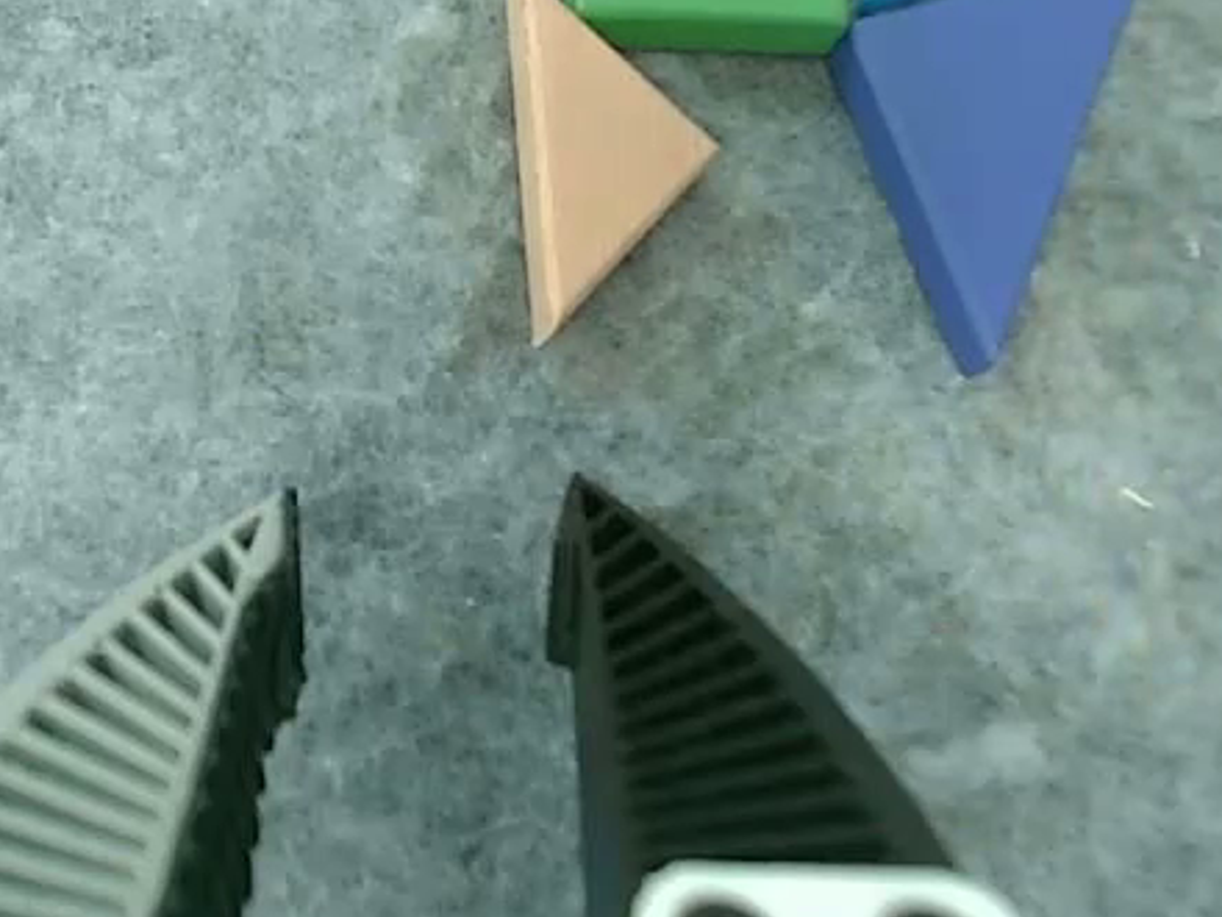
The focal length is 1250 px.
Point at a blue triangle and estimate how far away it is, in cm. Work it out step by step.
Position in the image: (970, 87)
Edge pixels: (833, 78), (1070, 166)
Apparent span = √((1070 − 833)² + (166 − 78)²) = 253 px
Real span ≈ 3.1 cm
Distance = focal length × real span ÷ apparent span = 1250 × 3.1 ÷ 253 = 15.3 cm
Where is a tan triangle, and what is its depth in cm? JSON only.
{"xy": [612, 151], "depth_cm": 15.3}
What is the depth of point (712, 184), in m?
0.164
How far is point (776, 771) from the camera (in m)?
0.090
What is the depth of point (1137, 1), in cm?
17.8
